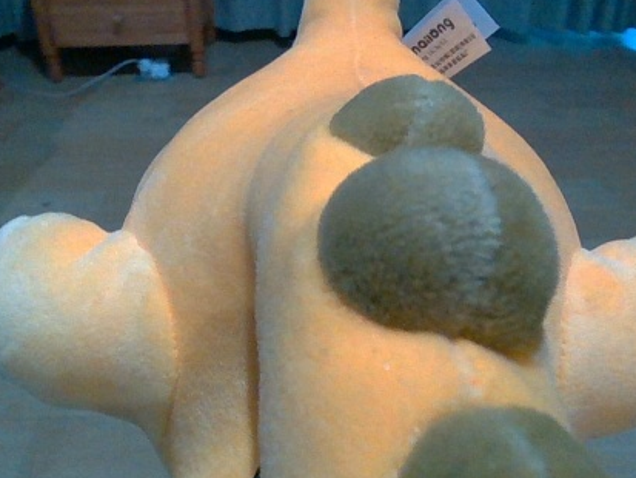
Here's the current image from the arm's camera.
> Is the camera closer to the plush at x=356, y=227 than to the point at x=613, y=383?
Yes
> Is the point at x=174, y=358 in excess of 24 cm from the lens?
No
